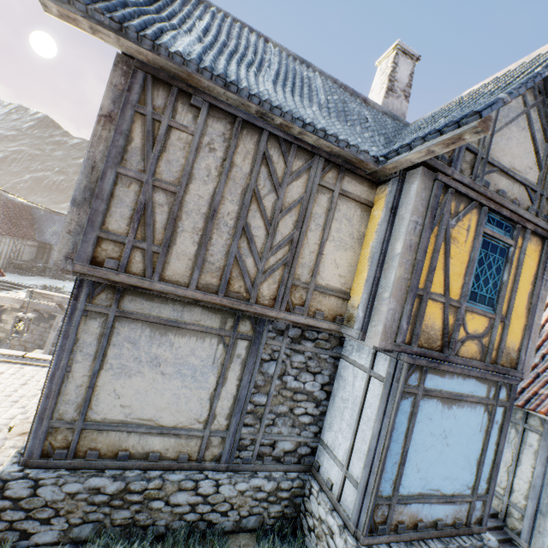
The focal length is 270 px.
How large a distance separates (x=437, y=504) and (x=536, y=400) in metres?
3.67

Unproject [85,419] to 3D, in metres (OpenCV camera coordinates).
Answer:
(-2.93, 2.27, 4.26)

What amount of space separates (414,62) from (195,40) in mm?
7308

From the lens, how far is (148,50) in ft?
11.3

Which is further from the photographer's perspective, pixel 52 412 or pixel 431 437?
pixel 431 437

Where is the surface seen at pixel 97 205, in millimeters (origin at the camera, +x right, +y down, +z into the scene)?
(-2349, -916, 3641)

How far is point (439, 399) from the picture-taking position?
4.70 m

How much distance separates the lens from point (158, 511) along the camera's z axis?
4496mm

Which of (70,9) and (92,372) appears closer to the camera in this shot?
(70,9)

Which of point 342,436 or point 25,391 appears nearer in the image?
point 342,436

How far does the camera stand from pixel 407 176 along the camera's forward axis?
15.4 ft

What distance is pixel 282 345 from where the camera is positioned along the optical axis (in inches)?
209

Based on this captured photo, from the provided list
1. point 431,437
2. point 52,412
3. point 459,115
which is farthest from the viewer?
point 431,437

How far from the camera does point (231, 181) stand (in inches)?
168

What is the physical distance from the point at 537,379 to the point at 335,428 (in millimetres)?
5441

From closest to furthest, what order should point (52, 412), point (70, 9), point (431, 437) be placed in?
point (70, 9) < point (52, 412) < point (431, 437)

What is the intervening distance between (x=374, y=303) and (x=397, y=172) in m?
2.29

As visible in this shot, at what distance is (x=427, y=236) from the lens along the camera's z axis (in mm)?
4477

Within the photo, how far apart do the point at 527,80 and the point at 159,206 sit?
5.08 metres

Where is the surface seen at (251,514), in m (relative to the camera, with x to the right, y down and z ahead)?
(-0.42, 4.44, 5.06)

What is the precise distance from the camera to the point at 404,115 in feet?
26.6

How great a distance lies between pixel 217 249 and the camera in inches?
167

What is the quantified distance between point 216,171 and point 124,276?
6.63ft
